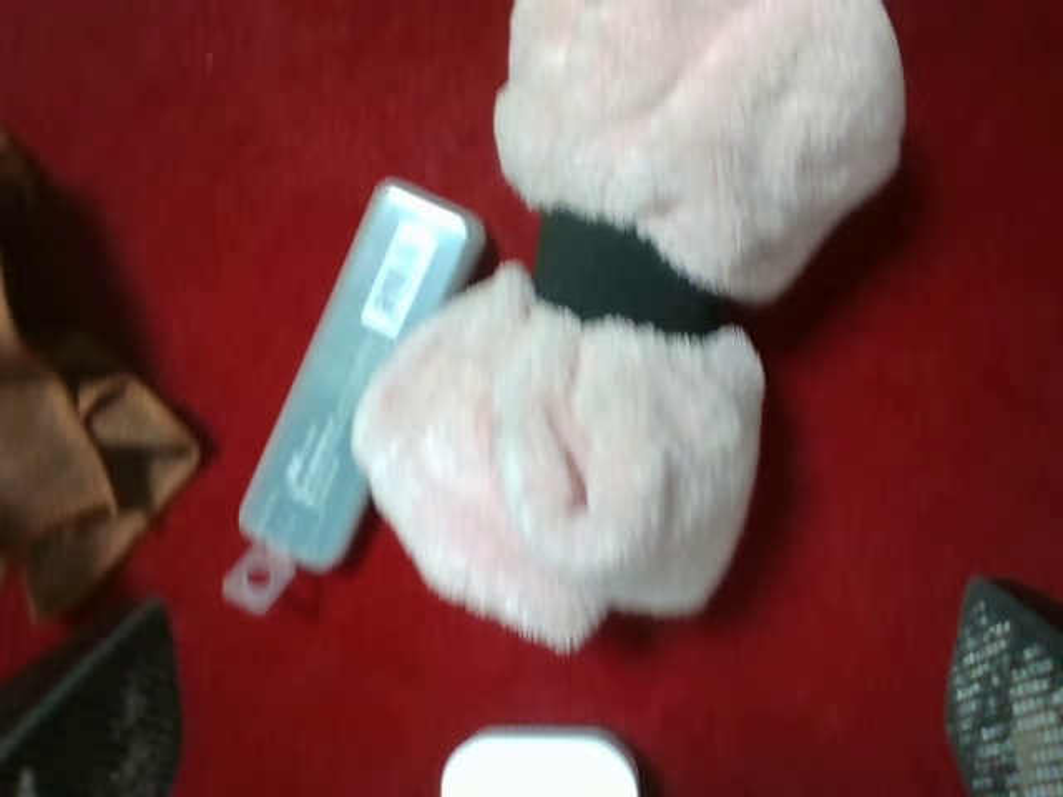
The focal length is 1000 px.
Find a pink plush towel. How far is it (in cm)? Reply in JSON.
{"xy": [558, 465], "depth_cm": 21.8}
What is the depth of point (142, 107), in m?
0.329
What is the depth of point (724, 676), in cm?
30.7
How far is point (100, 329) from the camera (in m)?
0.339
